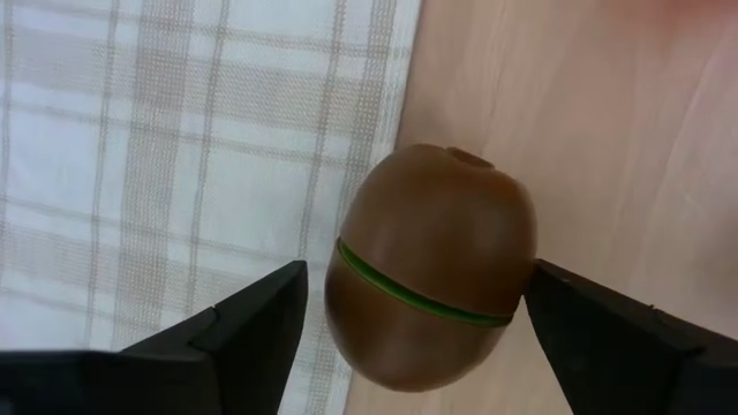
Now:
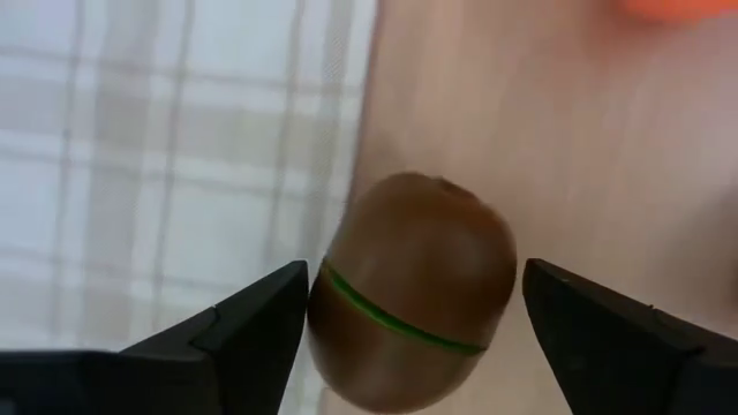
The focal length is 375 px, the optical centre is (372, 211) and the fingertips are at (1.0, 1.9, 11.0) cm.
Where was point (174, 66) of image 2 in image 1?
[216, 24]
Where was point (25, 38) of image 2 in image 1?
out of view
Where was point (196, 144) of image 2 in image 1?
[235, 105]
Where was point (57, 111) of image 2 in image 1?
[96, 68]
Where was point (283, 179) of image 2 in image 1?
[323, 144]
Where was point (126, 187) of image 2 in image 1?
[164, 148]
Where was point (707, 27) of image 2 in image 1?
out of view
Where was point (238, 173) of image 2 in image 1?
[277, 136]
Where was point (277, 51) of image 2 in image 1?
[322, 10]
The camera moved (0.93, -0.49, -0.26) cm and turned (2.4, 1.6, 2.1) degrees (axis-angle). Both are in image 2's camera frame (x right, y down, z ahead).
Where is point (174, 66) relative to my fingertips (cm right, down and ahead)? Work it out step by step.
Same point in image 1: (216, 24)
Lens distortion: small
Without the rotation = (216, 24) rotated by (-2.4, -1.6, -2.1) degrees = (200, 47)
Parallax in x = 200 - 174 = 26 px
Pixels from centre = 200 - 372 = -172 px
Depth = (focal length * move right - pixels from centre * move ahead) / parallax = (375 * 0.93 - (-172) * (-0.26)) / 26 = (348.75 - 44.72) / 26 = 304.03 / 26 = 11.7 cm
Right of the camera = (x - centre x) * depth / focal length = (174 - 372) * 11.7 / 375 = -6.2 cm
Down from the camera = (y - centre y) * depth / focal length = (66 - 211) * 11.7 / 375 = -4.5 cm
From the fingertips = (right, down, depth) - fingertips = (-6.2, -4.5, 11.7) - (1.0, 1.9, 11.0) = (-7.2, -6.4, 0.7) cm
Between the fingers? no
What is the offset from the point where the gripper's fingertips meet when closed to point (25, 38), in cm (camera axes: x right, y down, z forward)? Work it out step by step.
Same point in image 1: out of view, so can't triangulate
Estimated depth ~ 12.0 cm
Right of the camera = (x - centre x) * depth / focal length = (25 - 372) * 12.0 / 375 = -11.1 cm
Down from the camera = (y - centre y) * depth / focal length = (38 - 211) * 12.0 / 375 = -5.5 cm
From the fingertips = (right, down, depth) - fingertips = (-11.1, -5.5, 12.0) - (1.0, 1.9, 11.0) = (-12.1, -7.4, 1.0) cm
Between the fingers? no
